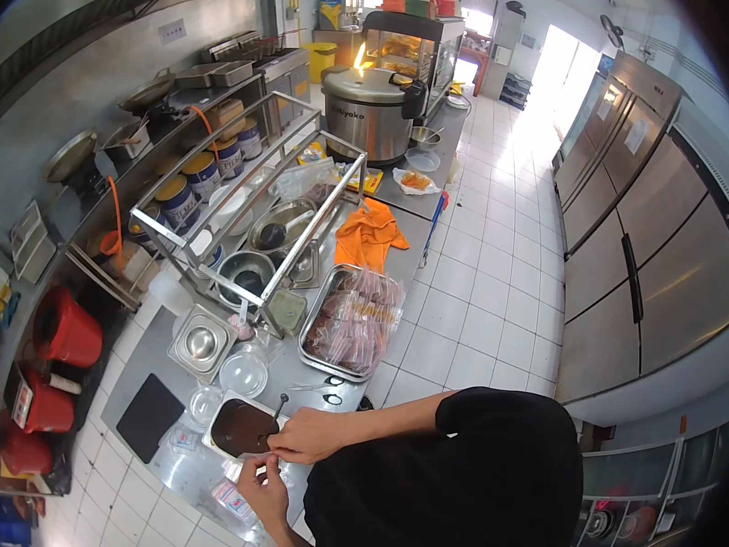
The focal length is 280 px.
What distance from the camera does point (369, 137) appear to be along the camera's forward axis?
1.050 metres

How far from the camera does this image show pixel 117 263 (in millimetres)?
1446

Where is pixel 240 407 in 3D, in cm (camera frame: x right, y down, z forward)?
(-30.1, 33.5, 58.6)

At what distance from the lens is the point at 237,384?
0.632 m

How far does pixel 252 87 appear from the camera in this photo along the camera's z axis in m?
1.884

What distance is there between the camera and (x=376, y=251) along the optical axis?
2.936 ft

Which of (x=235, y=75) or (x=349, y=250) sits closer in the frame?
(x=349, y=250)

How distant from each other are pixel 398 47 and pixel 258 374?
4.990 feet

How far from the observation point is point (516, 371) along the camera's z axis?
1.602m

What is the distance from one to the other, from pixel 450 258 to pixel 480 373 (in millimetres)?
856

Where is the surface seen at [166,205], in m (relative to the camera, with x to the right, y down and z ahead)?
(-1.470, -0.526, 1.671)

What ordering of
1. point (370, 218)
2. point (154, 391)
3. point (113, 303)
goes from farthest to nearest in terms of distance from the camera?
point (113, 303) > point (370, 218) > point (154, 391)

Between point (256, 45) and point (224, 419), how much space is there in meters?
3.140

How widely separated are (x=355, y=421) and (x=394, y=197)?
0.889 meters

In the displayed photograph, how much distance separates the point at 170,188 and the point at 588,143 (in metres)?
3.794

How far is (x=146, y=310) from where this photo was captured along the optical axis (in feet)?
5.205

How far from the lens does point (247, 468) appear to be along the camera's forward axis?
1.100ft

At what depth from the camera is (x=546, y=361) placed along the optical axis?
66.26 inches

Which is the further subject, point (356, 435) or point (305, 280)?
point (305, 280)

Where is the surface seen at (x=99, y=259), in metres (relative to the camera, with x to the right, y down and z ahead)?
(-2.025, -0.125, 1.419)

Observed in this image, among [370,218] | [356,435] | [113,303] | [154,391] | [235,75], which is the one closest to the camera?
[356,435]

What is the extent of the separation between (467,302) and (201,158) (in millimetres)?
2311

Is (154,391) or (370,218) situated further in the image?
(370,218)
